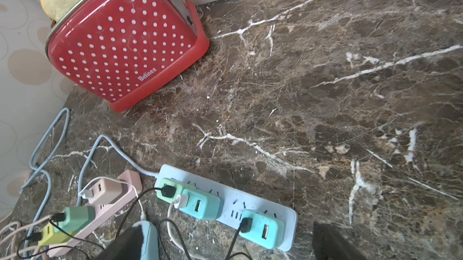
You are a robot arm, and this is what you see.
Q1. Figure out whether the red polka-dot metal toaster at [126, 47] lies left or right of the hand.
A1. left

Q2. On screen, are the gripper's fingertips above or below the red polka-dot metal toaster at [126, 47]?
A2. below

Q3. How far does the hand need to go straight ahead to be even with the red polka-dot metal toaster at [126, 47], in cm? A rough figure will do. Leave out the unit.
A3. 32

